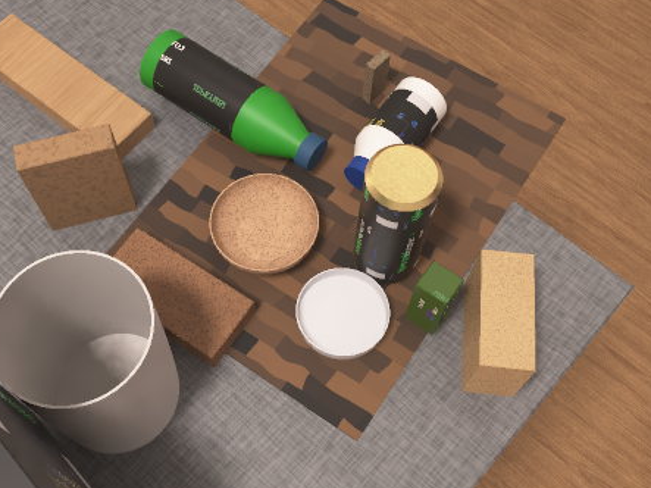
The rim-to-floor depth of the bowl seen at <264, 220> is 1in.
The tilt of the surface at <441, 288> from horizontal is 1°.
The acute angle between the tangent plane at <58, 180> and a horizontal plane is 90°.
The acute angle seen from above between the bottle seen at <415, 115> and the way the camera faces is 31°.
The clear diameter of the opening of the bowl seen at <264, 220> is 3in.
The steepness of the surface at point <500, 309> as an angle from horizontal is 0°.
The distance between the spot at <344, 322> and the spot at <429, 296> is 3in.
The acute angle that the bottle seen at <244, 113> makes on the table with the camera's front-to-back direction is 58°.
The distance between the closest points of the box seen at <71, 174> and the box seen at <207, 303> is 1in.
